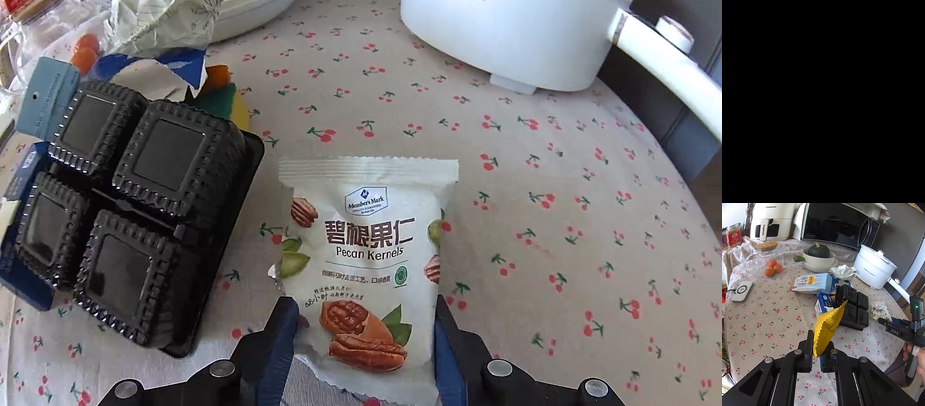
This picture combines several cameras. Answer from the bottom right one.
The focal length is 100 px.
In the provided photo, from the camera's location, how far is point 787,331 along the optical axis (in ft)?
0.711

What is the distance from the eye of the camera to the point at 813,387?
144 millimetres

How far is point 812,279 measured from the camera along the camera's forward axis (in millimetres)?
251

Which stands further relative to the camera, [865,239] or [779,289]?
[865,239]

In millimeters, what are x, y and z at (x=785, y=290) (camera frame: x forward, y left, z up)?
(301, 126, 47)

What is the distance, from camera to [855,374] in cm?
6.3

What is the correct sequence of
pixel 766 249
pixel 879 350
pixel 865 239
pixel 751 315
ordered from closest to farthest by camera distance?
pixel 751 315
pixel 879 350
pixel 766 249
pixel 865 239

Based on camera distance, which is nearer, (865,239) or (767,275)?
(767,275)

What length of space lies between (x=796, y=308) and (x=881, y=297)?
16.89 inches

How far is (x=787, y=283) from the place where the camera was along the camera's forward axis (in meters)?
0.328

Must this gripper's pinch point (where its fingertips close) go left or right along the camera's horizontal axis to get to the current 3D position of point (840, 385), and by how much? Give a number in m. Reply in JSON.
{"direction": "right", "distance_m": 0.021}

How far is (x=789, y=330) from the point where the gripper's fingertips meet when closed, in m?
0.119

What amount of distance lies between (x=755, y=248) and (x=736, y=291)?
0.859ft

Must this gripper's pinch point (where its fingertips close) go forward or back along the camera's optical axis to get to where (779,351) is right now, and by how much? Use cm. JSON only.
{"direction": "forward", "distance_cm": 5.1}

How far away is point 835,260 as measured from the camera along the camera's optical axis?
433 millimetres

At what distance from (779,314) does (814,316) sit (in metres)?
0.096

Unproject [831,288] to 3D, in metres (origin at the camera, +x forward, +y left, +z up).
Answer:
(0.261, -0.021, 0.043)

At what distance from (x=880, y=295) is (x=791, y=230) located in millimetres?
631

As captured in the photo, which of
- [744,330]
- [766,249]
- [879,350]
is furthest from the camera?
[766,249]

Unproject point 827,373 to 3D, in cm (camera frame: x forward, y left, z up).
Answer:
(17.3, -1.1, -15.3)

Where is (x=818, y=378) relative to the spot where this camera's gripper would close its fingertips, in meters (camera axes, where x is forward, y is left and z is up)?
(0.033, -0.003, -0.119)

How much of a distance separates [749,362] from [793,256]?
48.6cm

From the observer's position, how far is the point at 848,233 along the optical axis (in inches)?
16.53

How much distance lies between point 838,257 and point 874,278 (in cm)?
26.7

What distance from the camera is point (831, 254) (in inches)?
16.88

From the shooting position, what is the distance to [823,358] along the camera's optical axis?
2.96 inches

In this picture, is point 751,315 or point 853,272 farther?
point 853,272
